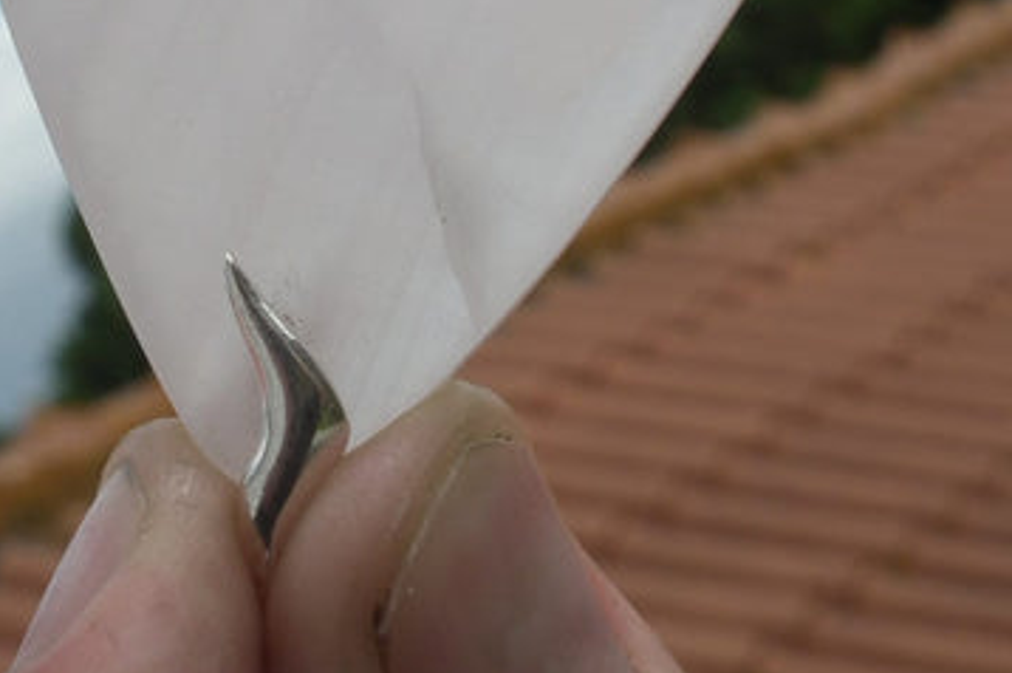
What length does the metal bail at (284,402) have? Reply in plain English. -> Around 1.2 centimeters long.
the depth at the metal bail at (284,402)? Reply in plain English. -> Its depth is about 12.9 centimeters.
